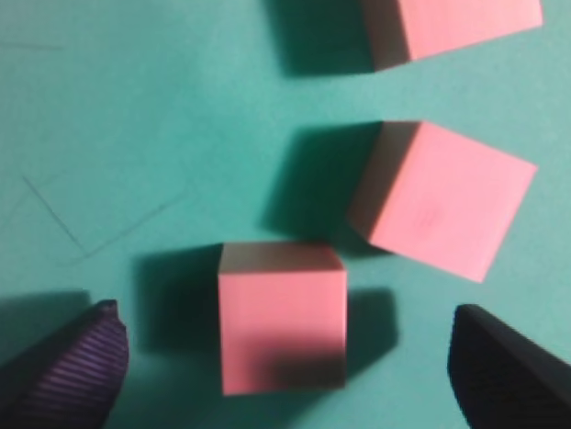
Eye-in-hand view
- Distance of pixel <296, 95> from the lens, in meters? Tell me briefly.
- From the viewpoint of this photo, pixel <296, 95> is 0.125 meters away.
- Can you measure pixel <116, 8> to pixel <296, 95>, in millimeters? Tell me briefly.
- distance from pixel <116, 8> to pixel <296, 95> is roughly 52 millimeters
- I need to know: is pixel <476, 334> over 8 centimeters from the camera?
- yep
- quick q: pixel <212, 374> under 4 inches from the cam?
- nope
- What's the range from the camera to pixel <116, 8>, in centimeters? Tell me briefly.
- Measured from the camera, pixel <116, 8> is 11.7 centimeters away.
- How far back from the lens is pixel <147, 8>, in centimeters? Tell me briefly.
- The estimated depth of pixel <147, 8> from the camera is 11.8 centimeters.
